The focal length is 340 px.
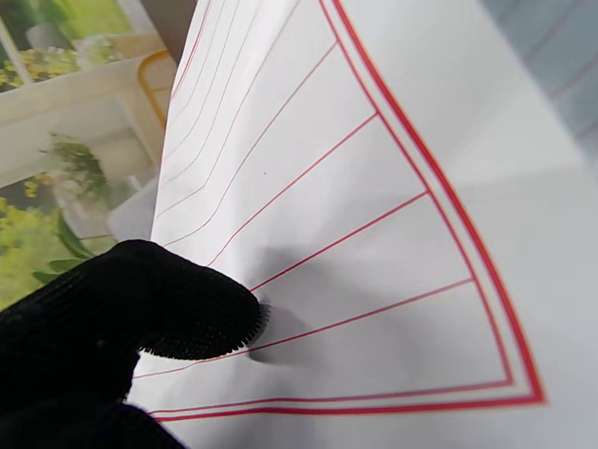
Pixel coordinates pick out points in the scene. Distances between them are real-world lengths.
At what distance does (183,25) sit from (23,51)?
0.252 metres

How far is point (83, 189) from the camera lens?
0.432 m

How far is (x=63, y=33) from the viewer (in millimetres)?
492

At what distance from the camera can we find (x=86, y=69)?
0.486m

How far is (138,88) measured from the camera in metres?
0.508

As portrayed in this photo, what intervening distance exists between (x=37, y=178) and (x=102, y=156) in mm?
85

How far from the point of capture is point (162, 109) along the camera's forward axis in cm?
51.4

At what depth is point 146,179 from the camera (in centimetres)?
47.1

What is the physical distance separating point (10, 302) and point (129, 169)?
220mm

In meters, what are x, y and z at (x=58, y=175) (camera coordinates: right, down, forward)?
(-0.320, -0.065, 0.426)

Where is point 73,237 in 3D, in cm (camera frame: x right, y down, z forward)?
(-29.1, 1.7, 41.1)

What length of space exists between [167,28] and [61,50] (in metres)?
0.160

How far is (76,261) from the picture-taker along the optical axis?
406mm

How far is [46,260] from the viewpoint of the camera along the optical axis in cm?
39.3

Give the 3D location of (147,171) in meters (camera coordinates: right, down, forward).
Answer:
(-0.218, -0.076, 0.475)

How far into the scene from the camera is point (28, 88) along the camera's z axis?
1.467 ft
